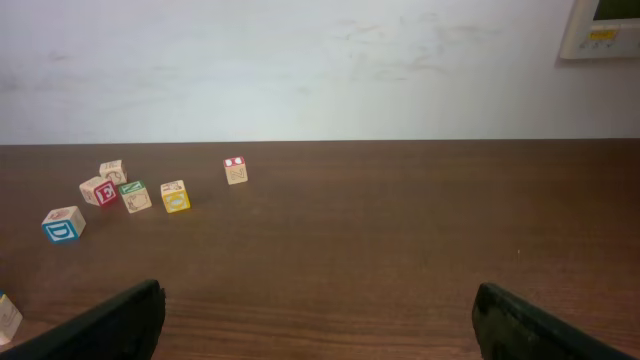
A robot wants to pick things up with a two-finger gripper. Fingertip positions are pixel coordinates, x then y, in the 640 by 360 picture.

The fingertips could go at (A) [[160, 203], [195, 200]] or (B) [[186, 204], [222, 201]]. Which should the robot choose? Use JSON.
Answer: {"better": "A", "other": "finger_hits_object"}

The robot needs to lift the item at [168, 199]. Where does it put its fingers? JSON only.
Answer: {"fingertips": [[157, 206], [196, 197]]}

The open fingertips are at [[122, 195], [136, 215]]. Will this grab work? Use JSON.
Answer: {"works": true}

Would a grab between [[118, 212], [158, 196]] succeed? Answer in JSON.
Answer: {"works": true}

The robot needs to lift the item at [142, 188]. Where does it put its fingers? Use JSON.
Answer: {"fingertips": [[117, 209], [155, 195]]}

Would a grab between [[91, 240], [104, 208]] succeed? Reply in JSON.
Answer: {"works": false, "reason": "misses"}

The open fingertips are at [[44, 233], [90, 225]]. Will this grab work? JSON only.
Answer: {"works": true}

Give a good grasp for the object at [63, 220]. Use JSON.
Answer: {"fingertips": [[43, 232], [92, 225]]}

